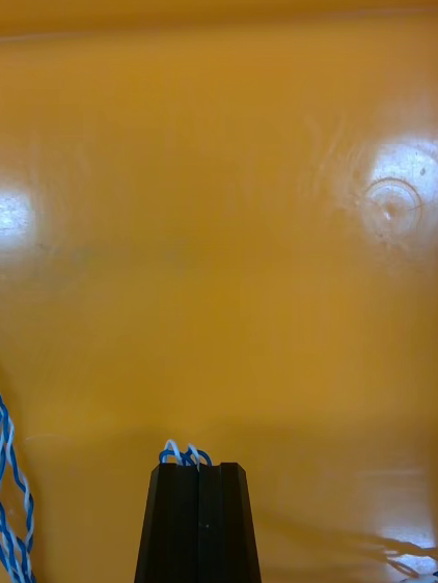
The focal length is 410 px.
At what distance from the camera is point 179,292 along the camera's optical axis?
0.120 meters

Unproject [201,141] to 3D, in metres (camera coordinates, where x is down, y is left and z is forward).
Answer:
(-0.043, 0.005, 0.115)

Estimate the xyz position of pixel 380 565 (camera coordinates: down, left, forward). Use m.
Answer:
(0.086, -0.051, 0.133)

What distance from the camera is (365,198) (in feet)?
0.388

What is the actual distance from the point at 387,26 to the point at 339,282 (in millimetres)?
72

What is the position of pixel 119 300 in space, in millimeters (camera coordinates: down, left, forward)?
(3, 29, 120)

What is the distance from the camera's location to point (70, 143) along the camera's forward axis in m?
0.114

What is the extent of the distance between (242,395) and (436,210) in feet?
0.256

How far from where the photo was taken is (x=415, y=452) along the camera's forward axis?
128 mm

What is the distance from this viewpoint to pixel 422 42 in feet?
0.370

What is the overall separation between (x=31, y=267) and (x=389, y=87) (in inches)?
4.52

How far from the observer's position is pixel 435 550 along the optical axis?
0.435ft

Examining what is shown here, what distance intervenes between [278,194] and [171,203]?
31mm

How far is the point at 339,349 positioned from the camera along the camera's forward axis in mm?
123

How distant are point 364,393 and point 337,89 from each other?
8.9 centimetres

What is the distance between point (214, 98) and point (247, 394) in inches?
3.42

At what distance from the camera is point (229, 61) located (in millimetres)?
113

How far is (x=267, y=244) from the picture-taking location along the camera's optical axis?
11.9 centimetres
